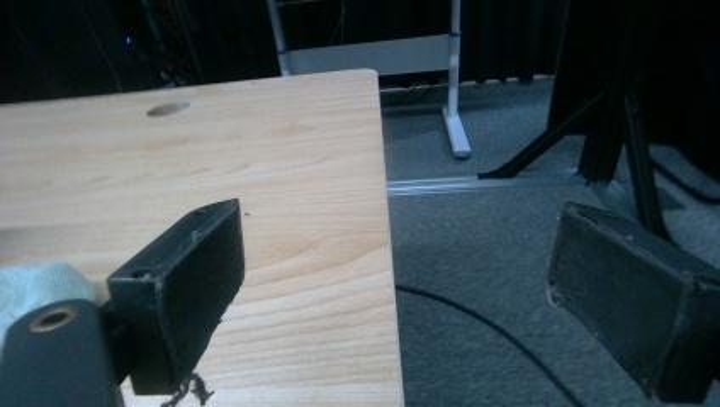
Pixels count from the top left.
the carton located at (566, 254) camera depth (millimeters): not in view
the grey floor located at (511, 255) depth (from camera) (millimeters): 1037
